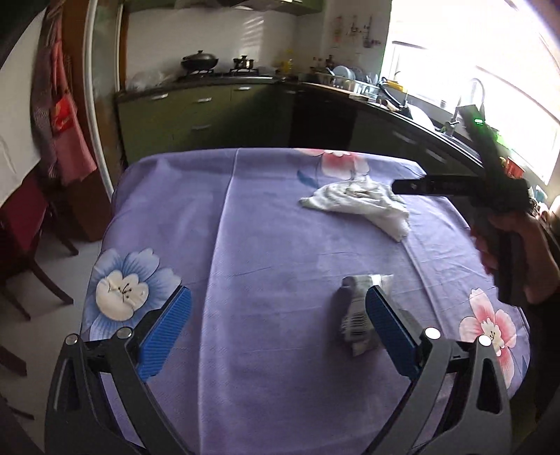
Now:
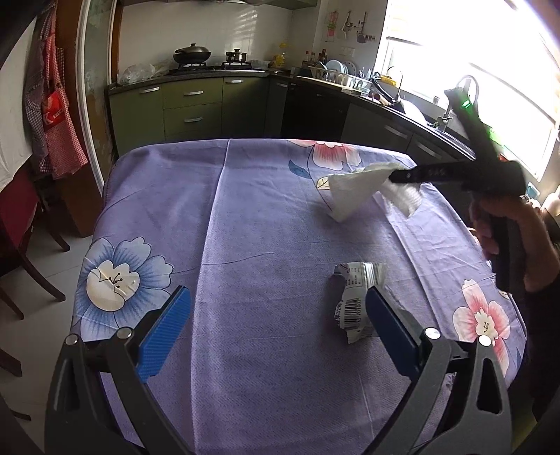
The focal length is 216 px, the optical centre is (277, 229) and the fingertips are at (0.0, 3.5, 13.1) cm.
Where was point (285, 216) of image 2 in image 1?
[293, 228]
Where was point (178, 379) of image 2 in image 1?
[185, 388]
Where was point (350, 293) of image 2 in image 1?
[357, 306]
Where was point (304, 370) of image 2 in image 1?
[309, 381]
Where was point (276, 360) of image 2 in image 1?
[282, 371]
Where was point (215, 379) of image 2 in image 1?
[221, 389]
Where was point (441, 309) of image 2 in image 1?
[447, 320]
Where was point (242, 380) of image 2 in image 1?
[247, 390]
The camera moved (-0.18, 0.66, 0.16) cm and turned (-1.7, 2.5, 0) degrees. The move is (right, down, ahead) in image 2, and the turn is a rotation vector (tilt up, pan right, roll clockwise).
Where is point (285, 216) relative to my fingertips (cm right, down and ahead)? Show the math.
Same point in image 1: (293, 228)
Lens distortion: small
Corrected for the turn = (293, 228) rotated by (1.7, -2.5, 0) degrees = (284, 222)
Disparity in y = 222 - 216 = 6 px, too small to triangulate
Depth ≈ 26.4 cm
Right of the camera = (x - centre x) × depth / focal length = (285 - 277) × 26.4 / 216 = 1.0 cm
Down from the camera = (y - centre y) × depth / focal length = (216 - 229) × 26.4 / 216 = -1.6 cm
From the fingertips = (right, down, depth) - fingertips = (1.0, -1.6, 26.4) - (0.0, 3.5, 13.1) = (1.0, -5.1, 13.3) cm
Would the fingertips close on that exact spot? no
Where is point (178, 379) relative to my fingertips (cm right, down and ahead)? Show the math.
Same point in image 1: (185, 388)
Lens distortion: too large to triangulate
Depth ≈ 11.8 cm
Right of the camera ≈ -7.4 cm
Down from the camera ≈ 11.1 cm
From the fingertips = (right, down, depth) - fingertips = (-7.4, 11.1, 11.8) - (0.0, 3.5, 13.1) = (-7.4, 7.6, -1.3) cm
Would the fingertips close on that exact spot? no
